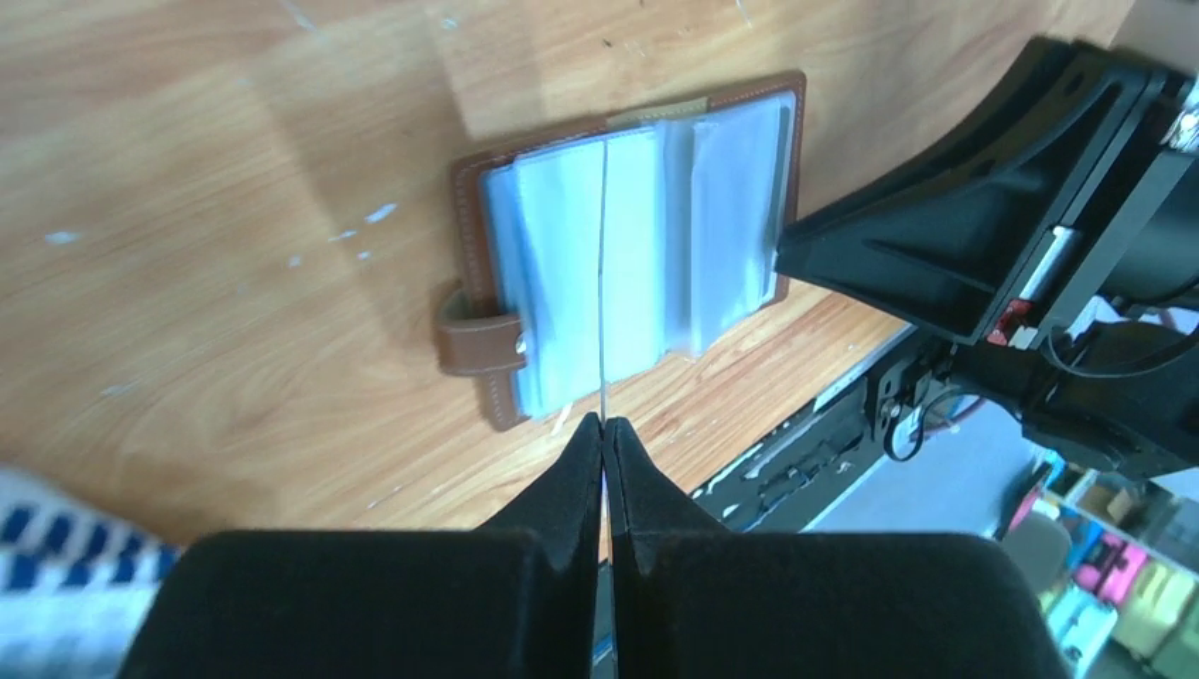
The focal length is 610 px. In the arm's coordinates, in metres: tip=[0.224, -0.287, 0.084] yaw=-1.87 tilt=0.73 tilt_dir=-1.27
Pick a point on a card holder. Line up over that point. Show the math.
Card holder: pixel (485, 350)
Spot straight below the gripper: (490, 325)
Offset right in the image ≈ -0.002 m
Offset up in the image ≈ -0.009 m
Image right, in the arm's axes = (cos(yaw), sin(yaw)) = (cos(-1.87), sin(-1.87)) = (-0.295, -0.956)
Image up, in the arm's axes = (-sin(yaw), cos(yaw)) = (0.956, -0.295)
Move = offset right · image right + offset up · image up = -0.002 · (-0.295, -0.956) + (-0.009) · (0.956, -0.295) = (-0.008, 0.005) m
New position = tip + move = (0.224, -0.287) + (-0.008, 0.005) = (0.216, -0.282) m
Length of the move = √((-0.008)² + 0.005²) = 0.009 m
Lined up to begin with (within 0.02 m)? 0.009 < 0.02, so yes
